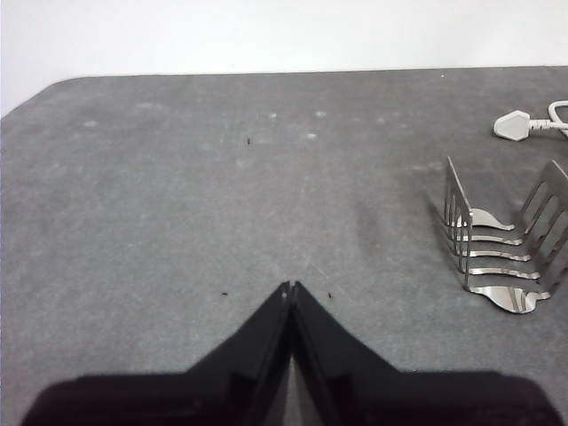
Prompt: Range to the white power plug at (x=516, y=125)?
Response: Depth: 47.3 cm.

